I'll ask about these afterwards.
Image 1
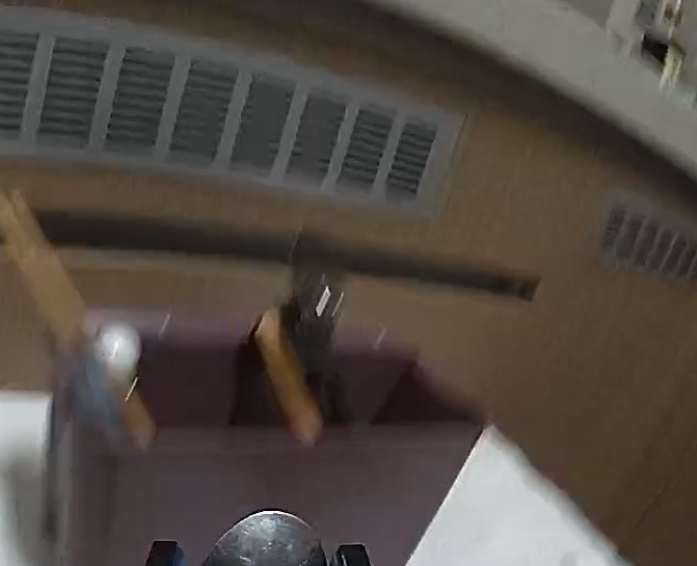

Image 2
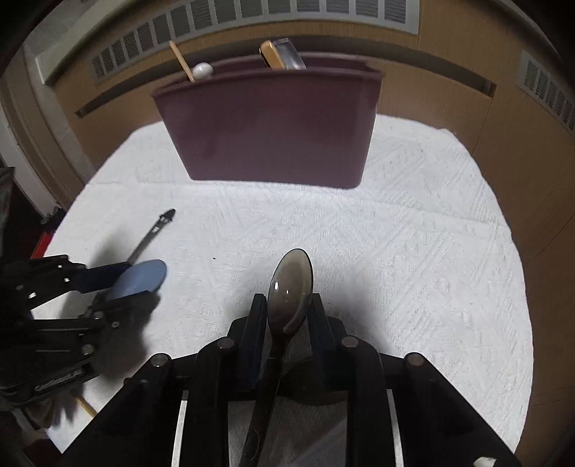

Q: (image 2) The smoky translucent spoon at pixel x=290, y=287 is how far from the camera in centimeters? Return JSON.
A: {"result_cm": 11.3}
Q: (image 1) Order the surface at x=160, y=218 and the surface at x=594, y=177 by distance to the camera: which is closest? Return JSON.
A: {"result": "surface at x=160, y=218"}
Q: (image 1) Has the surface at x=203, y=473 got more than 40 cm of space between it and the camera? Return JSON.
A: {"result": false}
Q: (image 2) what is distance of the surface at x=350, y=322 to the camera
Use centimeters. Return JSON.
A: {"result_cm": 12.5}
